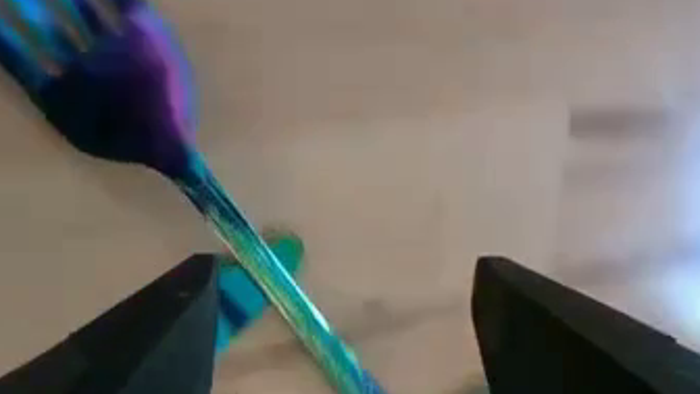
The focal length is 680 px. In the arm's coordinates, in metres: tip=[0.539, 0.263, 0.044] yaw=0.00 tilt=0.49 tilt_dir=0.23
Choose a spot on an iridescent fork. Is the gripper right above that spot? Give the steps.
Iridescent fork: at (96, 57)
Where the gripper would land: (265, 240)
Error right in the image: about -0.031 m
Error up in the image: about 0.036 m
Image right, in the arm's axes = (cos(yaw), sin(yaw)) = (cos(0.00), sin(0.00)) = (1.000, 0.000)
Image up, in the arm's axes = (-sin(yaw), cos(yaw)) = (0.000, 1.000)
Move = error right * image right + error up * image up = -0.031 * (1.000, 0.000) + 0.036 * (0.000, 1.000) = (-0.031, 0.036) m
New position = tip + move = (0.539, 0.263) + (-0.031, 0.036) = (0.508, 0.299) m
Distance to move = sqrt((-0.031)^2 + 0.036^2) = 0.048 m
Lined up (within 0.02 m)? 0.048 >= 0.02, so no
